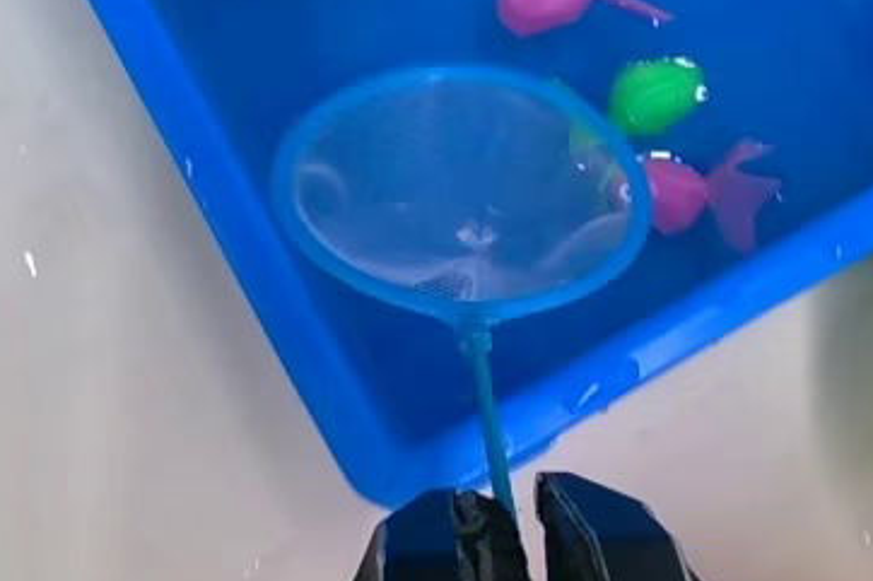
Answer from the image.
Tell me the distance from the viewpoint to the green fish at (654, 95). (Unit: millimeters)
233 mm

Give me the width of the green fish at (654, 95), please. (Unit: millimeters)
17 mm

